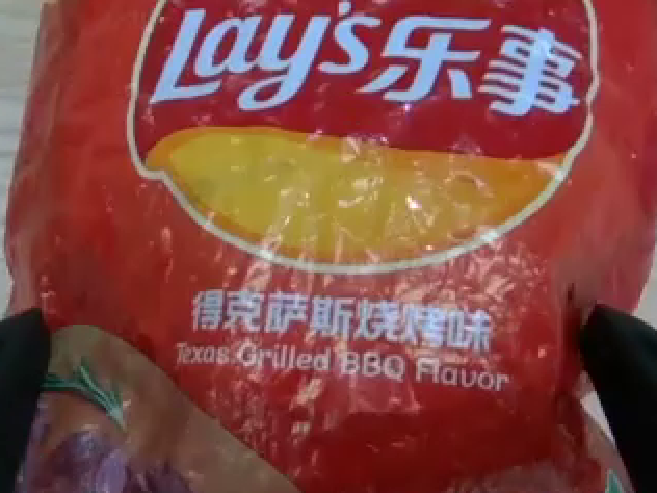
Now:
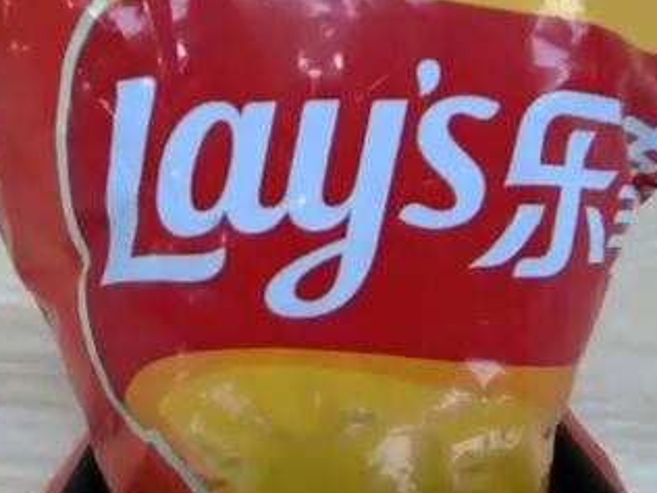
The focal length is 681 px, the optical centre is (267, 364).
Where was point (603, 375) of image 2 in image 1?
out of view
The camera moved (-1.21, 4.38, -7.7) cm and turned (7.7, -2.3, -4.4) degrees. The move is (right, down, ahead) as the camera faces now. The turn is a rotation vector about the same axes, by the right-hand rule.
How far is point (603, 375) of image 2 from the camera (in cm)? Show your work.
Match in image 1: out of view, so can't triangulate
Depth by eye ~ 25.3 cm
